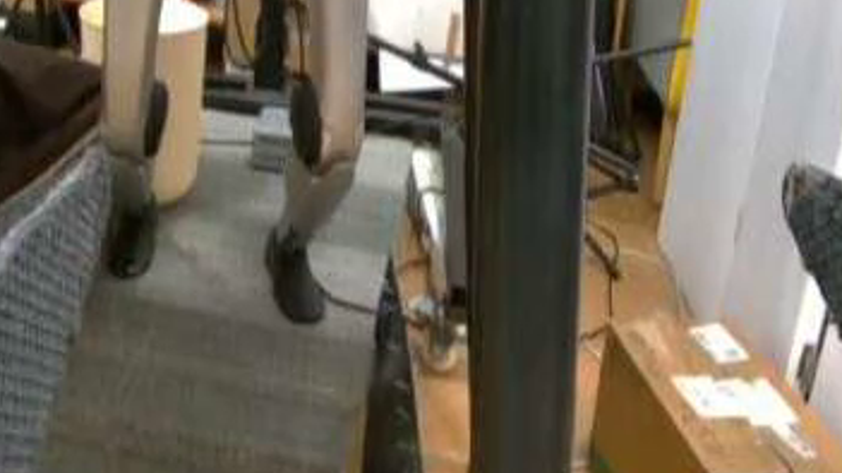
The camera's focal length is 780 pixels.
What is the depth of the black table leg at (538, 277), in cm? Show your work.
Actual size ≈ 4.7 cm
Edge pixels: (468, 277), (579, 277)
Size in the image = 579 - 468 = 111 px
Depth = focal length · actual size / size in the image = 780 · 4.7 / 111 = 33.0 cm
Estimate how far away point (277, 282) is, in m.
1.269
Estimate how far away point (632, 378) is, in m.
1.060
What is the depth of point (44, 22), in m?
2.356
